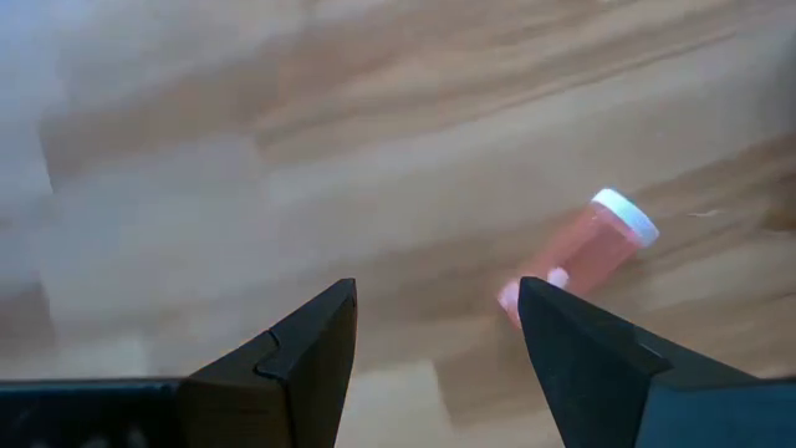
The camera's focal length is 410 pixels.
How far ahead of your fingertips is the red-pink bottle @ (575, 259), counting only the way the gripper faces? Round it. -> 6cm
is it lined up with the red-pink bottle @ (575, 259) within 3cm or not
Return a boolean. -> false
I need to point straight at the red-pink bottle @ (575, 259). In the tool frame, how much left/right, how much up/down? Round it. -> right: 6cm, down: 2cm
